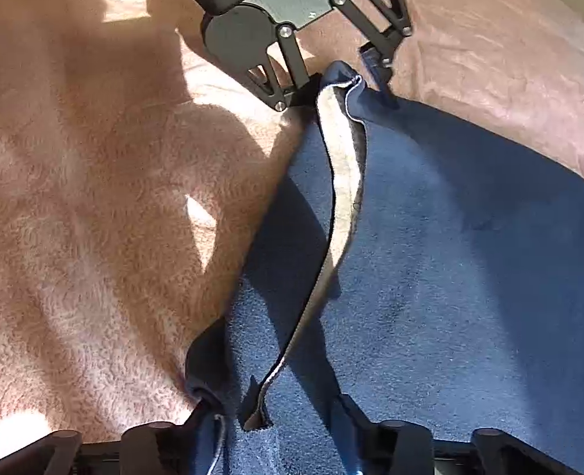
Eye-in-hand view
Report the depth value at pixel (63, 43). In cm, please. Just the number.
28.8
camera to pixel (311, 41) distance pls
In cm, please. Just the number.
36.4
Could you figure out which of pixel (79, 77) and pixel (333, 47) is farther away?
pixel (333, 47)
hey which is further back, pixel (516, 89) or pixel (532, 42)
pixel (532, 42)
